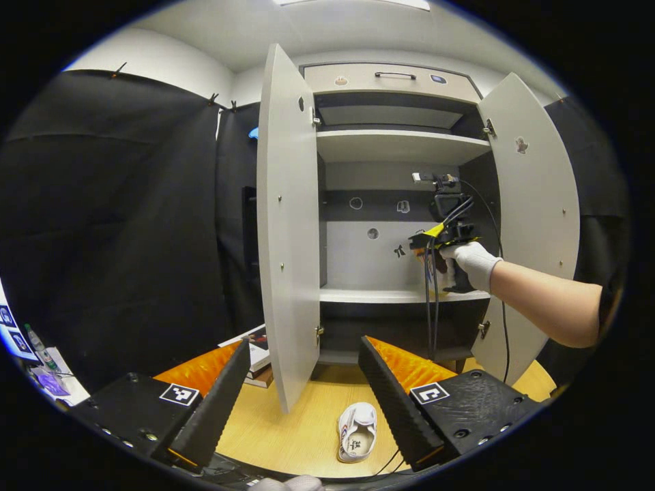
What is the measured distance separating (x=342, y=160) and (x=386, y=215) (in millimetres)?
259

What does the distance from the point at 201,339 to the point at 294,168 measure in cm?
95.2

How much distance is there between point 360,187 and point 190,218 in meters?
0.694

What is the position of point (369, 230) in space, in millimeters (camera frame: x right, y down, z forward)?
(144, -57, 731)

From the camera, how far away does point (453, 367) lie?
0.493 m

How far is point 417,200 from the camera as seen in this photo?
0.694 m

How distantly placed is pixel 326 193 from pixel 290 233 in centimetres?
46.0

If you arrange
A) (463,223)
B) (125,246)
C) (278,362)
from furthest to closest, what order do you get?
(125,246) → (463,223) → (278,362)

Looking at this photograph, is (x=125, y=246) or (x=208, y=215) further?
(x=208, y=215)

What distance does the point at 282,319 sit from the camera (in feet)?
0.896

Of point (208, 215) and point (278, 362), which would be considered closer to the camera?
point (278, 362)

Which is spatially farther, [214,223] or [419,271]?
[214,223]

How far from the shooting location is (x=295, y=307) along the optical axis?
329mm

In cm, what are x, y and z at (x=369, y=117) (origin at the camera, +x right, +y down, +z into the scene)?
(14.8, -47.7, 59.5)

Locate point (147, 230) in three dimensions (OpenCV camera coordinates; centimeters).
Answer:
(-66.2, -6.8, 60.0)

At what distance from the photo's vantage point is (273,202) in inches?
9.65

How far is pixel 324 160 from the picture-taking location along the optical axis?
0.675 meters

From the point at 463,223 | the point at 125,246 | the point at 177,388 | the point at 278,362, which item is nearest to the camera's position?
the point at 177,388

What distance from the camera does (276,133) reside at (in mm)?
241

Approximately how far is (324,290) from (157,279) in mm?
649

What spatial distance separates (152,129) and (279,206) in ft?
2.687

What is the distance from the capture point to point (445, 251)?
0.383m

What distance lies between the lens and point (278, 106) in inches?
9.32
